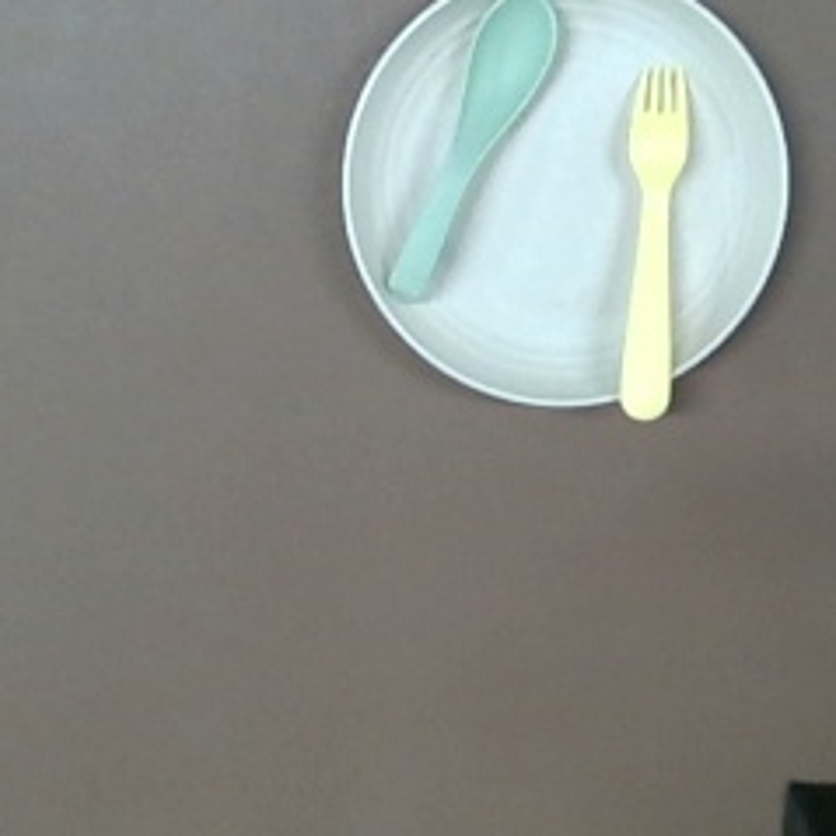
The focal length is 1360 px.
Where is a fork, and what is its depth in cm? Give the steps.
Position in the image: (662, 103)
Opposite edges: (647, 418), (662, 69)
Size in the image = sqrt((662 - 647)^2 + (418 - 69)^2) = 349 px
Physical size: about 15.8 cm
Distance = focal length * physical size / size in the image = 1360 * 15.8 / 349 = 61.6 cm
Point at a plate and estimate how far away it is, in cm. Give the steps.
Position in the image: (522, 313)
Opposite edges: (344, 183), (788, 183)
Size in the image = 788 - 344 = 444 px
Physical size: about 20.1 cm
Distance = focal length * physical size / size in the image = 1360 * 20.1 / 444 = 61.6 cm
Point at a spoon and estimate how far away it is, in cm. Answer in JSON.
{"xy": [515, 43], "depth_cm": 60.7}
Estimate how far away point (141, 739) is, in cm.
68.6
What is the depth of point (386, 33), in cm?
62.3
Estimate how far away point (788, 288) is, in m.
0.629
